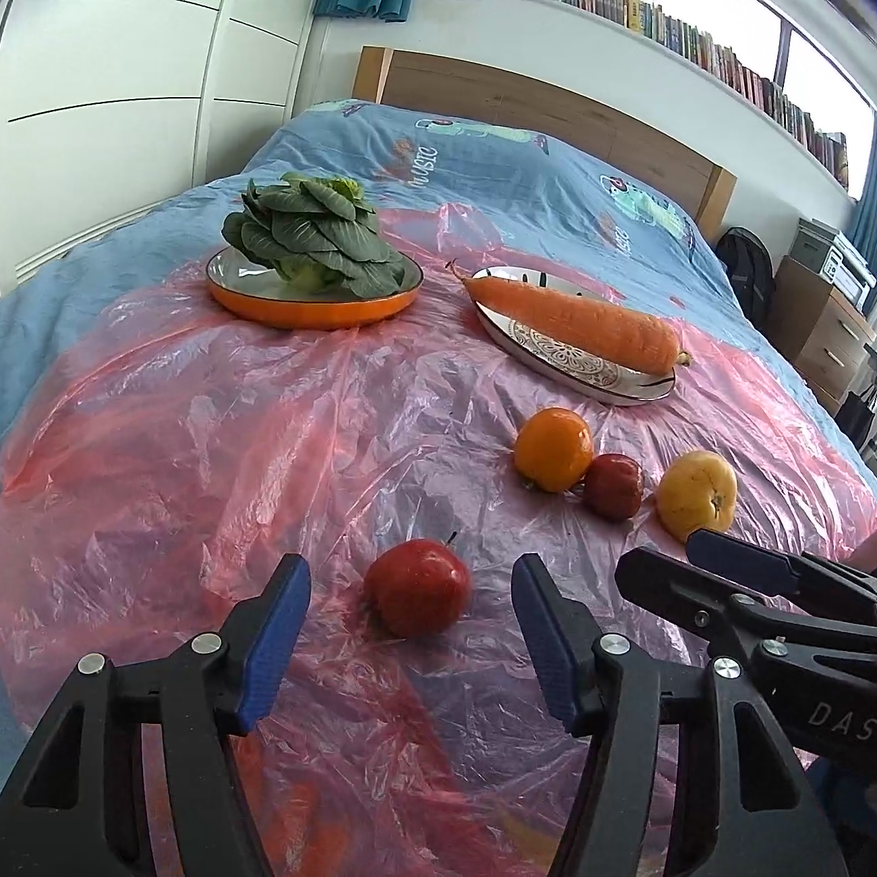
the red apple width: 3.4 cm
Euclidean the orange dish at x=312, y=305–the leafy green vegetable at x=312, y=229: 5.9 cm
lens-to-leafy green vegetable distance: 24.2 cm
